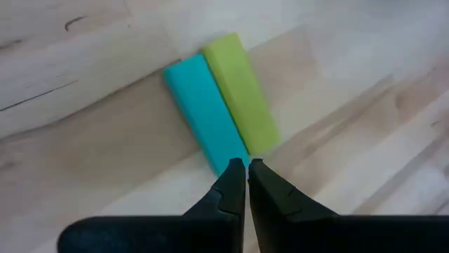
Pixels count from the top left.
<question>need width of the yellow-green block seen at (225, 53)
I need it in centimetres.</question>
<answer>2.3 centimeters</answer>
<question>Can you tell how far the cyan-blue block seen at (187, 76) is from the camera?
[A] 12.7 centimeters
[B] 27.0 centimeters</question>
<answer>A</answer>
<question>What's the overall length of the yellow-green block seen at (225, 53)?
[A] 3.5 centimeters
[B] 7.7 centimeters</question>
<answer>B</answer>
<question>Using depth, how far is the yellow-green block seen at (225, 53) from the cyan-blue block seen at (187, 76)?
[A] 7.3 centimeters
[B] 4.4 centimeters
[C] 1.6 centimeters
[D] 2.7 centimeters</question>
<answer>D</answer>
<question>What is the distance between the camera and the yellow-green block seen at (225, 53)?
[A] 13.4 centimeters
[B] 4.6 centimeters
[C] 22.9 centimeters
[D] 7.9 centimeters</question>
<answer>A</answer>
